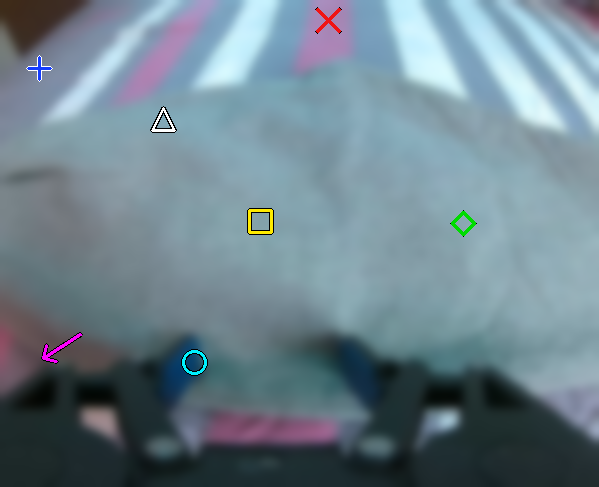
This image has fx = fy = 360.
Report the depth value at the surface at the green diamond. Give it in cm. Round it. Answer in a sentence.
The surface at the green diamond is at a depth of 19 centimetres.
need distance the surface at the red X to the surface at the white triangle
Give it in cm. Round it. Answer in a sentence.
distance from the surface at the red X to the surface at the white triangle is roughly 27 centimetres
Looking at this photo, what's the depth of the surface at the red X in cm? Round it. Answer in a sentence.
In this image, the depth of the surface at the red X is roughly 38 centimetres.
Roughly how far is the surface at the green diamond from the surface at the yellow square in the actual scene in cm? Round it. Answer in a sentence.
The distance from the surface at the green diamond to the surface at the yellow square is 11 centimetres.
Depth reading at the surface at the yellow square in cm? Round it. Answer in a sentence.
The surface at the yellow square has a depth from the camera of 19 centimetres.
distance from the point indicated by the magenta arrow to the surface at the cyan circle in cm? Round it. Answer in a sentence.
The surface at the cyan circle lies at a distance from the point indicated by the magenta arrow of about 12 centimetres.
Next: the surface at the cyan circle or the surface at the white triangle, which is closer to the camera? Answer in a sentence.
Of the two, the surface at the cyan circle and the surface at the white triangle, the one nearest the camera is the surface at the cyan circle.
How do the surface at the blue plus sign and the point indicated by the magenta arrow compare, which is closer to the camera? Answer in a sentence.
Comparing the surface at the blue plus sign and the point indicated by the magenta arrow, the smaller distance from the camera belongs to the point indicated by the magenta arrow.
